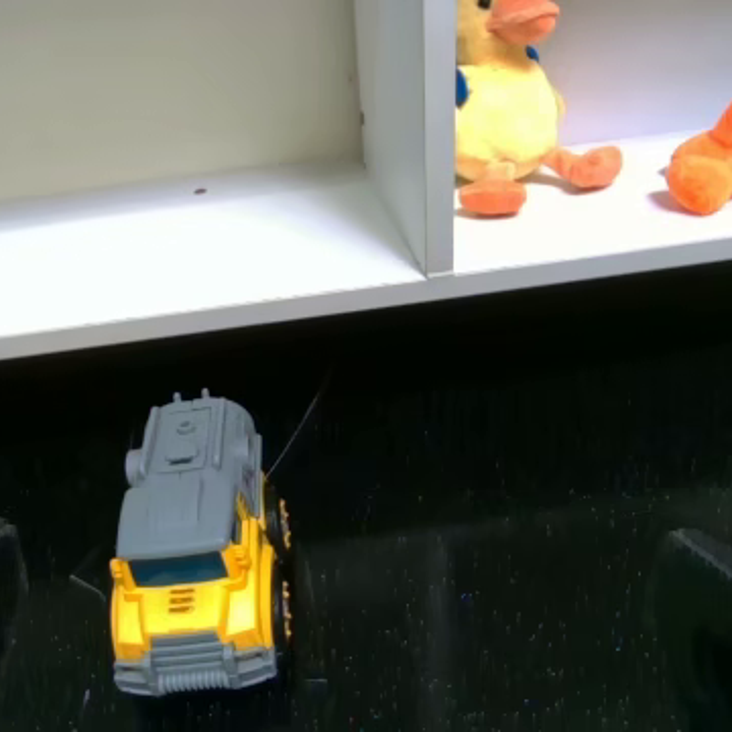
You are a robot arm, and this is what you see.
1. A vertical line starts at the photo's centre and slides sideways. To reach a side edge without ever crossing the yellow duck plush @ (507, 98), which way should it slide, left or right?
left
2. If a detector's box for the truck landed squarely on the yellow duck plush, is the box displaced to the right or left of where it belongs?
right
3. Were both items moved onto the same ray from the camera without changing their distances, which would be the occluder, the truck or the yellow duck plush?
the truck
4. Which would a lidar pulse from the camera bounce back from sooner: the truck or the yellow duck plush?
the truck
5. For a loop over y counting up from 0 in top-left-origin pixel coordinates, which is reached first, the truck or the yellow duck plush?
the yellow duck plush
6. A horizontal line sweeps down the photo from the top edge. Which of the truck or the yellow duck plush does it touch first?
the yellow duck plush
